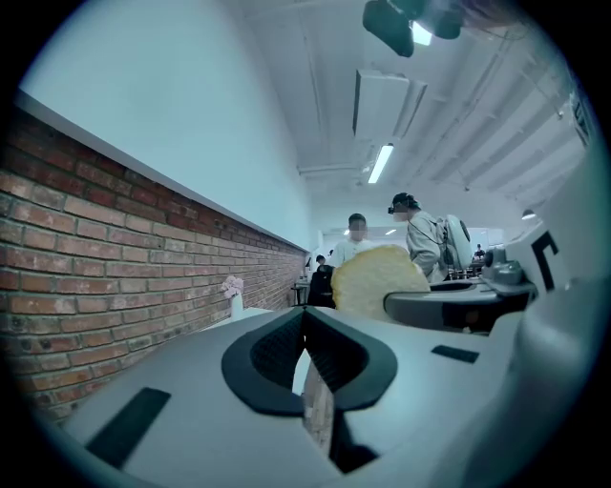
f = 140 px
the bread z-depth	14 cm
farther from camera (the spot at (223,205) vs the spot at (298,233))	The spot at (298,233)
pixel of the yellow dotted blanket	No yellow dotted blanket in view
estimated depth of the spot at (178,176)	40 cm
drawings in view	No
